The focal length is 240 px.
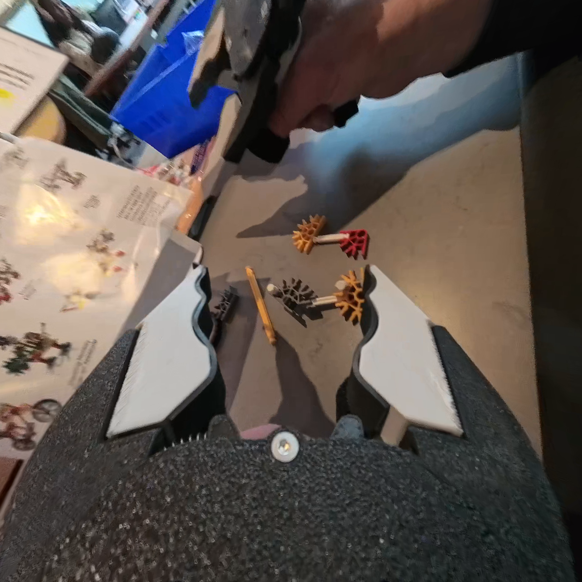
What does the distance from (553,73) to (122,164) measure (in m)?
4.19

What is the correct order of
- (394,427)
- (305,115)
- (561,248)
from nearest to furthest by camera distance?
1. (394,427)
2. (561,248)
3. (305,115)

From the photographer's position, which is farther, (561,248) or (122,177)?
(122,177)

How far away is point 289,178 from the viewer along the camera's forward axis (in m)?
0.28

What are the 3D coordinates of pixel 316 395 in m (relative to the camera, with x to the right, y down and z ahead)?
(0.018, 0.073, 0.169)

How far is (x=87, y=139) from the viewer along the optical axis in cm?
302.5

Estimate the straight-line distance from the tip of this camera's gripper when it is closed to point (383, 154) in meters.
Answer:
0.15

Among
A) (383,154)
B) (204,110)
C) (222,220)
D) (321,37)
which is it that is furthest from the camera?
(204,110)

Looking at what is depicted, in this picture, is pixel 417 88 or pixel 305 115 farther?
pixel 417 88

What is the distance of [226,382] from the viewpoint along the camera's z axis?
0.21 meters

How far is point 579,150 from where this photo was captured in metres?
0.13

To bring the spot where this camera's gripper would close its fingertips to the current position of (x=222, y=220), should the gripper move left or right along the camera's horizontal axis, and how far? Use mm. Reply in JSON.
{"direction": "left", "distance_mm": 87}

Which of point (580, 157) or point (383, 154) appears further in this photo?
point (383, 154)

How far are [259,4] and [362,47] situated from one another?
2.56 inches

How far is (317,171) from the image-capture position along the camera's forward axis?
258mm

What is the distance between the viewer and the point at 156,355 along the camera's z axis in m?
0.08

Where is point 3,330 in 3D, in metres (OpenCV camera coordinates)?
(-0.145, 0.020, 0.123)

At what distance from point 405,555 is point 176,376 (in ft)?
0.20

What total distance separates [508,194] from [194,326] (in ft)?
0.67

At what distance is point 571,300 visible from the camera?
0.11 metres

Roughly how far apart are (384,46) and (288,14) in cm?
6.3

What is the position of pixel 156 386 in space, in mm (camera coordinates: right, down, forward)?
(-37, 27, 68)

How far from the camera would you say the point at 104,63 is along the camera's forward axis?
187.9cm

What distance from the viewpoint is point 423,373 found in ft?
0.23

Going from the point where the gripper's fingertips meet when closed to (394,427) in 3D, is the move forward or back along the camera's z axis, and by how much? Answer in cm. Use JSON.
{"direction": "back", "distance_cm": 8.9}

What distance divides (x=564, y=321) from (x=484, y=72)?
220 millimetres

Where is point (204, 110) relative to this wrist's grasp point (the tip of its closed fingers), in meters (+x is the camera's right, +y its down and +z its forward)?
(-0.133, -0.260, 0.221)
